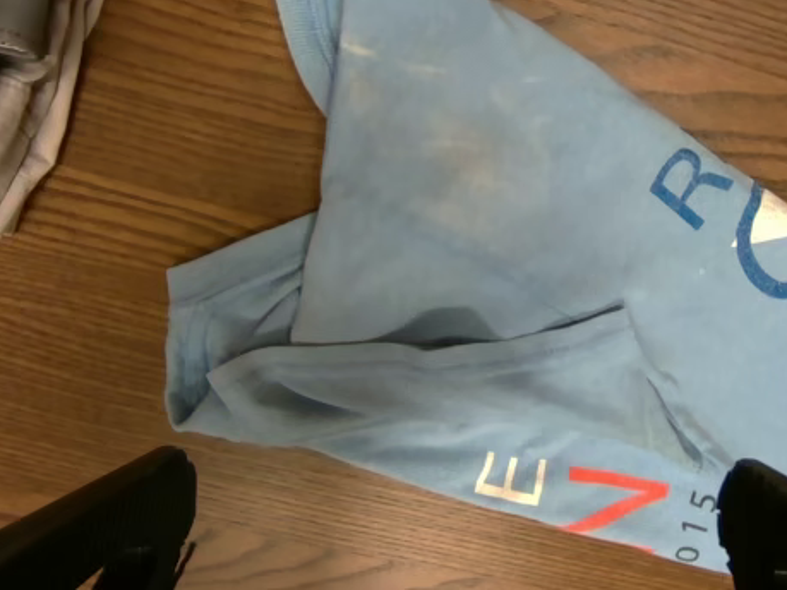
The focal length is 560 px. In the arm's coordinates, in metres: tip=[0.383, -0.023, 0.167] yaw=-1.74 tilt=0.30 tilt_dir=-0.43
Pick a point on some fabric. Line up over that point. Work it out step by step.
Fabric: pixel (537, 228)
Spot straight below the gripper: (431, 293)
Offset right in the image ≈ 0.049 m
Offset up in the image ≈ 0.031 m
Image right, in the arm's axes = (cos(yaw), sin(yaw)) = (cos(-1.74), sin(-1.74)) = (-0.168, -0.986)
Image up, in the arm's axes = (-sin(yaw), cos(yaw)) = (0.986, -0.168)
Move = offset right * image right + offset up * image up = 0.049 * (-0.168, -0.986) + 0.031 * (0.986, -0.168) = (0.022, -0.054) m
New position = tip + move = (0.383, -0.023) + (0.022, -0.054) = (0.405, -0.077) m
Length of the move = sqrt(0.022^2 + (-0.054)^2) = 0.058 m
Already lined up (within 0.02 m)? 0.058 >= 0.02, so no
